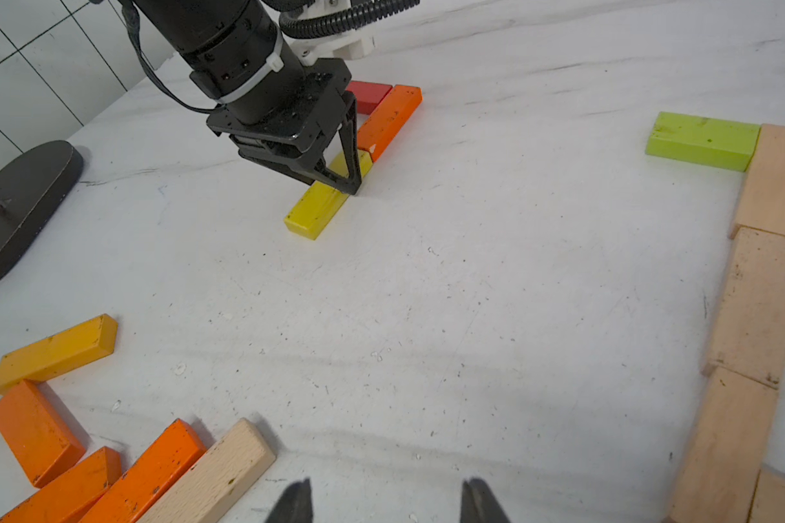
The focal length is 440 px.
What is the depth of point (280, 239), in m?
0.364
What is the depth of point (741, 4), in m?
0.390
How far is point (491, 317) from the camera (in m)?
0.274
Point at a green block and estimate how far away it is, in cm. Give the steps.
Location: (701, 141)
Endpoints: (698, 164), (707, 117)
Span in pixels = sqrt((707 - 698)**2 + (164 - 117)**2) = 48 px
Real span ~ 3.2 cm
Depth = focal length * real span / span in pixels = 440 * 3.2 / 48 = 29.3 cm
